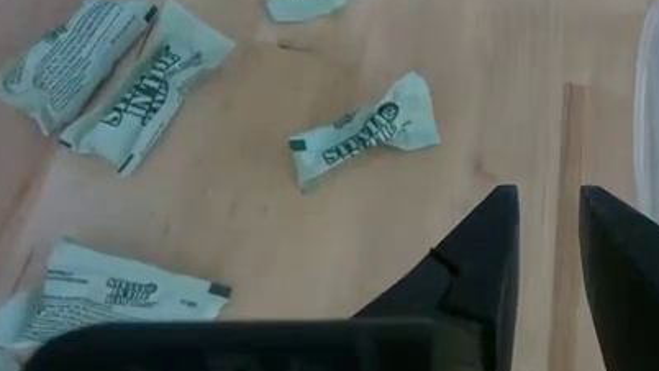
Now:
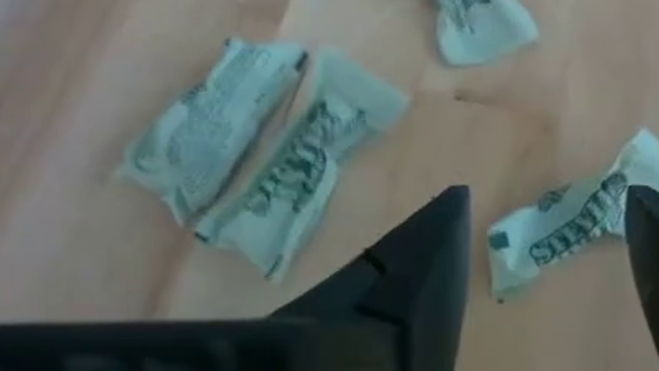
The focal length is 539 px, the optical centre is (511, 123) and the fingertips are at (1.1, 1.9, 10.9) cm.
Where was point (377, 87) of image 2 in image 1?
[212, 36]
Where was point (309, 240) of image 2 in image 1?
[155, 145]
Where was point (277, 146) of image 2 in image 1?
[129, 77]
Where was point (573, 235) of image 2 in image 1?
[355, 143]
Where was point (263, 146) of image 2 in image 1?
[117, 77]
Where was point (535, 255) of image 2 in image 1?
[326, 156]
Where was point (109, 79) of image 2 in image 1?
out of view
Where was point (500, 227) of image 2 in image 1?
[300, 136]
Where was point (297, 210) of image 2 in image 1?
[144, 124]
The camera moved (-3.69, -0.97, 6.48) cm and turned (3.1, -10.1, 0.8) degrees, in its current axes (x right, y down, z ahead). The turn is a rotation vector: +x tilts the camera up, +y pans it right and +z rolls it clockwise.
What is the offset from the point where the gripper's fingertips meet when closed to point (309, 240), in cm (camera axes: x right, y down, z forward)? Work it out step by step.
In image 1: (155, 145)
Lens distortion: small
With the camera's turn undone = (155, 145) rotated by (-3.1, 10.1, -0.8) degrees = (278, 175)
Shift in y = 175 - 240 = -65 px
Pixels from centre = 175 - 123 = 52 px
Depth = (focal length * move down - pixels from centre * move ahead) / shift = (539 * (-0.97) - 52 * 6.48) / (-65) = (-522.83 - 336.96) / (-65) = -859.79 / (-65) = 13.2 cm
Right of the camera = (x - centre x) * depth / focal length = (309 - 511) * 13.2 / 539 = -4.9 cm
Down from the camera = (y - centre y) * depth / focal length = (240 - 123) * 13.2 / 539 = 2.9 cm
Offset = (right, down, depth) - fingertips = (-4.9, 2.9, 13.2) - (1.1, 1.9, 10.9) = (-6.0, 1.0, 2.3) cm
Would closing now pinch that exact spot? no
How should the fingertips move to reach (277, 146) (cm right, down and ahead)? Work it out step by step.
In image 1: (129, 77)
Lens distortion: small
With the camera's turn undone = (129, 77) rotated by (-3.1, 10.1, -0.8) degrees = (258, 114)
Shift in y = 114 - 146 = -32 px
Pixels from centre = 114 - 123 = -9 px
Depth = (focal length * move down - pixels from centre * move ahead) / shift = (539 * (-0.97) - (-9) * 6.48) / (-32) = (-522.83 - (-58.32)) / (-32) = -464.51 / (-32) = 14.5 cm
Right of the camera = (x - centre x) * depth / focal length = (277 - 511) * 14.5 / 539 = -6.3 cm
Down from the camera = (y - centre y) * depth / focal length = (146 - 123) * 14.5 / 539 = 0.6 cm
Offset = (right, down, depth) - fingertips = (-6.3, 0.6, 14.5) - (1.1, 1.9, 10.9) = (-7.4, -1.3, 3.6) cm
Would closing now pinch that exact spot? no
